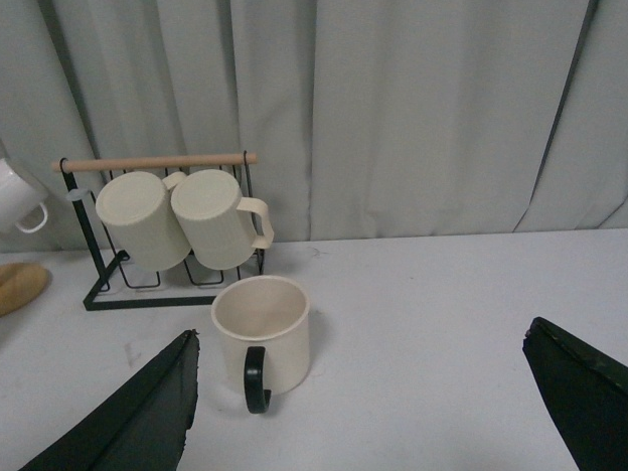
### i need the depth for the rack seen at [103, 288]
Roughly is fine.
The estimated depth of the rack seen at [103, 288] from the camera is 54 cm.

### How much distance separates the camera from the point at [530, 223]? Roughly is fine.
The z-distance from the camera to the point at [530, 223] is 63 cm.

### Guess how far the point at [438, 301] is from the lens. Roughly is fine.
In camera coordinates, the point at [438, 301] has a depth of 51 cm.

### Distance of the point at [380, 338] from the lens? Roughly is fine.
Measured from the camera, the point at [380, 338] is 46 cm away.

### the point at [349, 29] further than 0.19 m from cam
yes

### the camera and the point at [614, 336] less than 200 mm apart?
no

